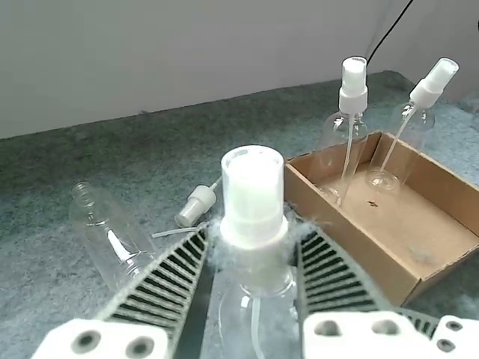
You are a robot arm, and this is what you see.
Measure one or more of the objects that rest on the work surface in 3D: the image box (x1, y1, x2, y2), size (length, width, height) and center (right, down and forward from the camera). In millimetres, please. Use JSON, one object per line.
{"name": "white spray nozzle", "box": [174, 182, 217, 228], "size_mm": [48, 21, 21], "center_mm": [-40, 26, 322]}

